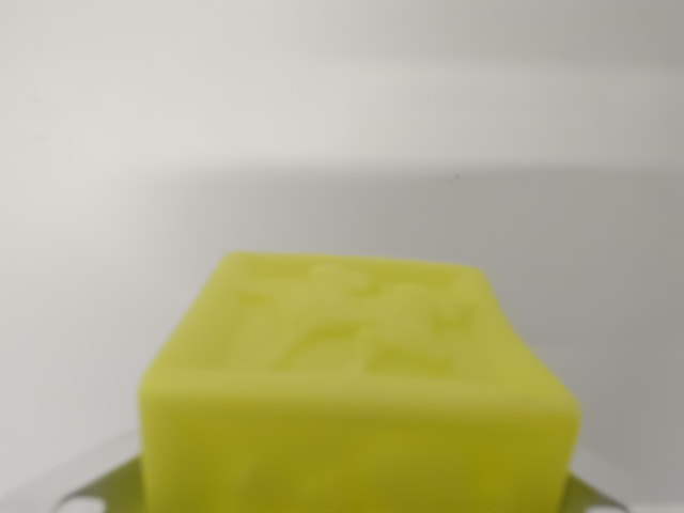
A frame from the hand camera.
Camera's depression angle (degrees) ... 74 deg
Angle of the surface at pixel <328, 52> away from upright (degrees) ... 90 deg
